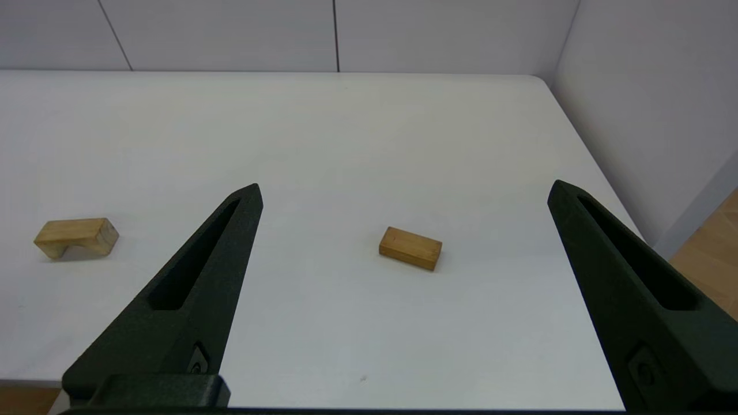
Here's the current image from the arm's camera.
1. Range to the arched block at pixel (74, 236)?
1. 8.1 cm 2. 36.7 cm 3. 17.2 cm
2
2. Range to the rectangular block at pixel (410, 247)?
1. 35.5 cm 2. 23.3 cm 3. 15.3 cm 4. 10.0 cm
1
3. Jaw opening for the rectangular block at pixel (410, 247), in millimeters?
30 mm.
